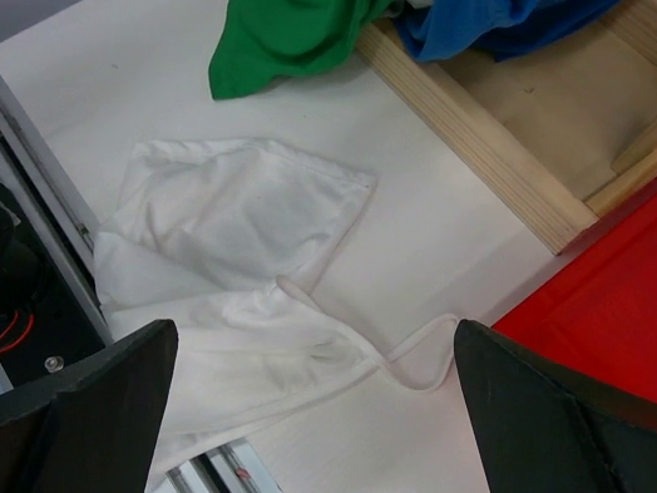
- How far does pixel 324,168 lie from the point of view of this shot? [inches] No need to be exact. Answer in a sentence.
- The camera is 18 in from pixel 324,168.
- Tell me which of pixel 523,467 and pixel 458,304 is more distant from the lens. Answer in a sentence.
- Pixel 458,304 is deeper.
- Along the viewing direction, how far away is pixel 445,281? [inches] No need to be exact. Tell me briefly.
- About 16 in from the camera.
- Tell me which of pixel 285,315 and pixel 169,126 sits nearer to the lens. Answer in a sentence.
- That would be pixel 285,315.
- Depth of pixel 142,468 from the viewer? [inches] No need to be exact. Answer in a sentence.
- It's roughly 5 in from the lens.
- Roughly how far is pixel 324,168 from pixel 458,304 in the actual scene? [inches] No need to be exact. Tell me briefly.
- Somewhere around 7 in.
